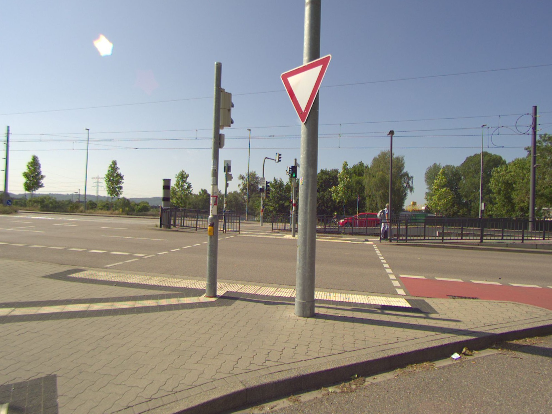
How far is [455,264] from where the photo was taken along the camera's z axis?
9380 mm

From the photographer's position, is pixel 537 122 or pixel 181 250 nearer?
pixel 181 250

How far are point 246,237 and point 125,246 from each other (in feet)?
17.1

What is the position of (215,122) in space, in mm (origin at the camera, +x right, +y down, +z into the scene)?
(-968, -1285, 5377)

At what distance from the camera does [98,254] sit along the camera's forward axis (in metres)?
8.30

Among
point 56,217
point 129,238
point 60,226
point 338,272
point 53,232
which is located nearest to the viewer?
point 338,272

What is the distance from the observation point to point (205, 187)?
512cm

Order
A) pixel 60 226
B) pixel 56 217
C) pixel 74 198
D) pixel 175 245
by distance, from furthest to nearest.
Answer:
1. pixel 74 198
2. pixel 56 217
3. pixel 60 226
4. pixel 175 245

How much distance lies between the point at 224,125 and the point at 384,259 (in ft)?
20.6

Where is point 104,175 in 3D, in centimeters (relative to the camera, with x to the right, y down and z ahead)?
(-2627, -459, 5051)

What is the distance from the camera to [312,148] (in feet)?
14.6

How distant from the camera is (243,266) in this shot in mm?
7566

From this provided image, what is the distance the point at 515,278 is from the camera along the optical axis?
25.4 feet

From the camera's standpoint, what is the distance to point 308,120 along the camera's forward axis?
172 inches

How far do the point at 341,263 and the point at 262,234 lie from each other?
7074 millimetres

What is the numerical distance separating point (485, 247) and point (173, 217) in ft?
44.5

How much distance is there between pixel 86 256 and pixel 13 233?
6.06m

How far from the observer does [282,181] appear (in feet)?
245

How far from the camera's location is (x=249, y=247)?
10767 millimetres

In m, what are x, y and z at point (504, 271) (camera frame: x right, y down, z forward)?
(5.58, 1.52, 8.62)

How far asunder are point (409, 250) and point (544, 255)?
472cm

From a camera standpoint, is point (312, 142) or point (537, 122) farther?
point (537, 122)

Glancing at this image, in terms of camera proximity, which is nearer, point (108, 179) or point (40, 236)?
point (40, 236)
